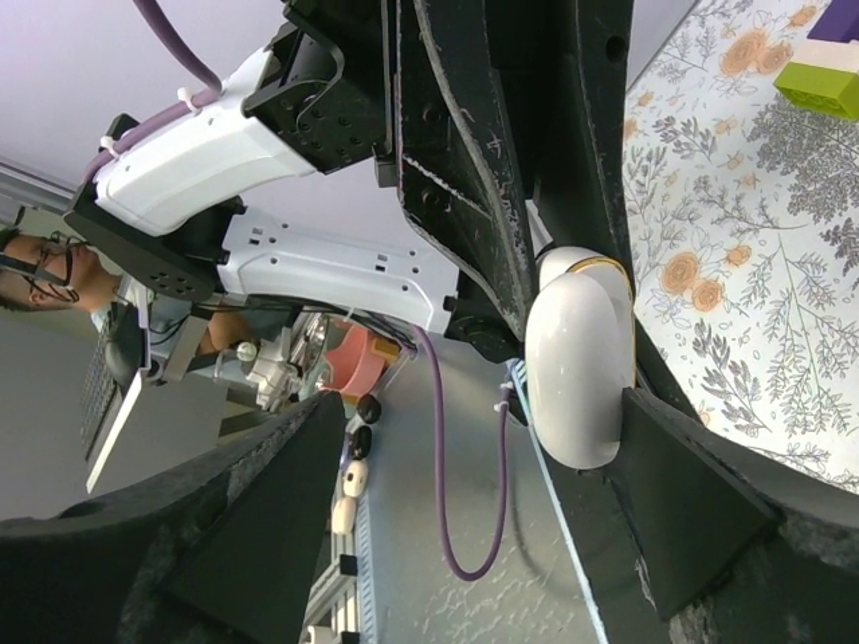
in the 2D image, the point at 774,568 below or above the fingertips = below
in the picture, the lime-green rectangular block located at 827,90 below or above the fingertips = above
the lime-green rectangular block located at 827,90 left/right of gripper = right
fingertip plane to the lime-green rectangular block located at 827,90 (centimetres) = 30.9
